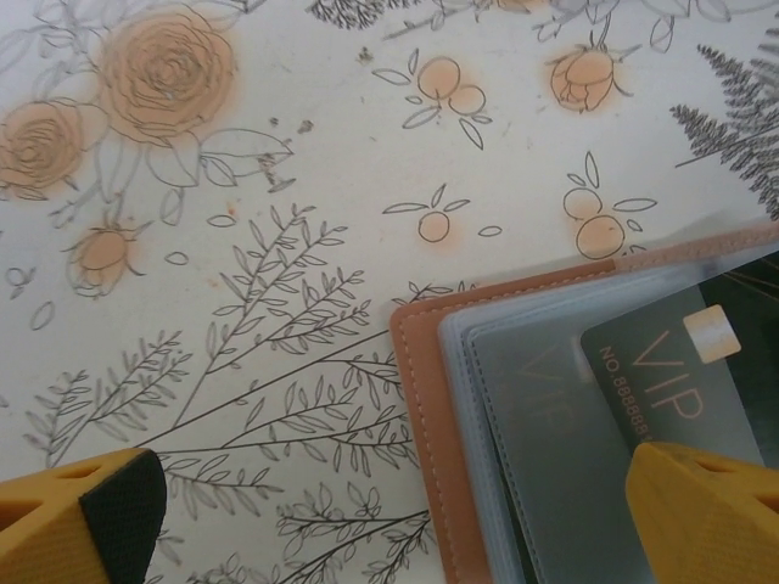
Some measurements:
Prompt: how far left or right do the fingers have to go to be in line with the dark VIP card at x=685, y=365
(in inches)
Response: 2.5 inches right, approximately.

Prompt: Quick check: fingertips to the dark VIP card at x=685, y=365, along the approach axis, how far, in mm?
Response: That'd be 18 millimetres.

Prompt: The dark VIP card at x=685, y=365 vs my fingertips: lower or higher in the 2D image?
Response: The dark VIP card at x=685, y=365 is higher in the 2D image.

